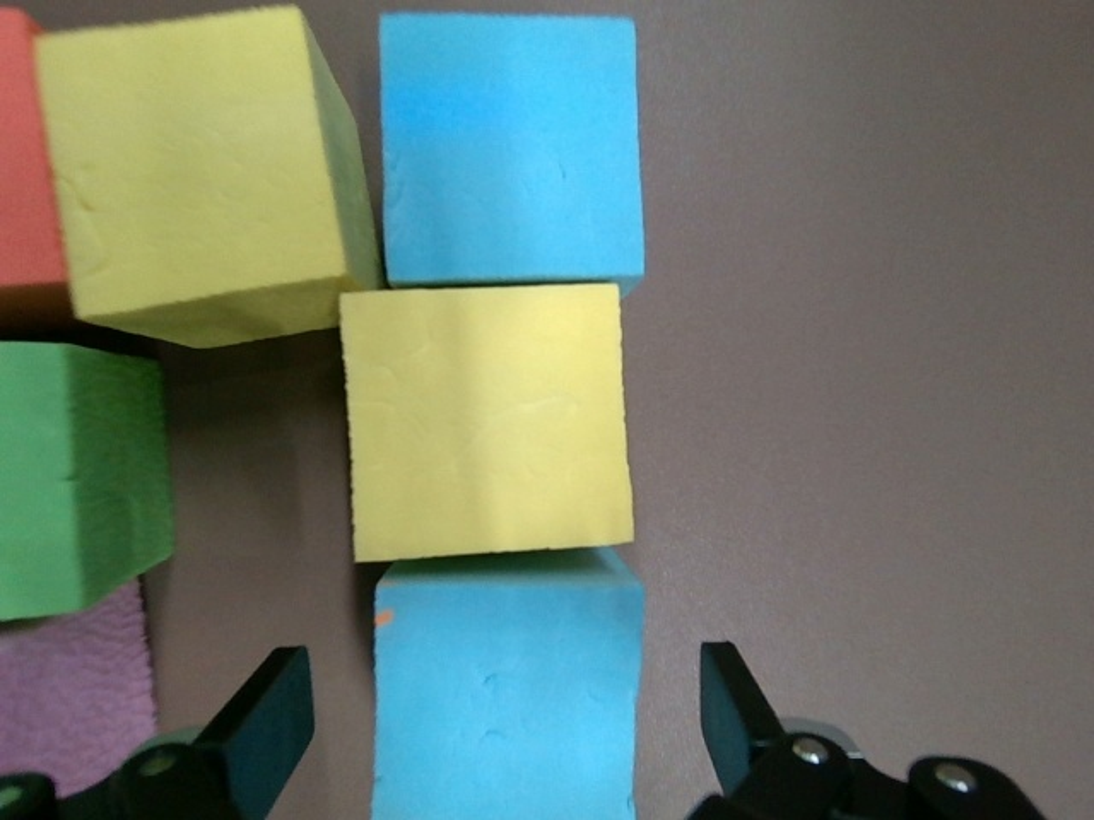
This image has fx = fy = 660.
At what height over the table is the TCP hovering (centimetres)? 4.3 cm
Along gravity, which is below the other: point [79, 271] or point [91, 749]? point [91, 749]
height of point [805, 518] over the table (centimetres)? 0.0 cm
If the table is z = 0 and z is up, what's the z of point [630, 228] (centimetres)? 6.0 cm
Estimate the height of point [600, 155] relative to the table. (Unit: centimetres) 6.0 cm
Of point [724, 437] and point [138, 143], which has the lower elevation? point [724, 437]
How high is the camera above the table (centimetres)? 20.9 cm
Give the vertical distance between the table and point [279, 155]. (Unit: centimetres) 6.1 cm
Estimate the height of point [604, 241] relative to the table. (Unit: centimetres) 5.9 cm
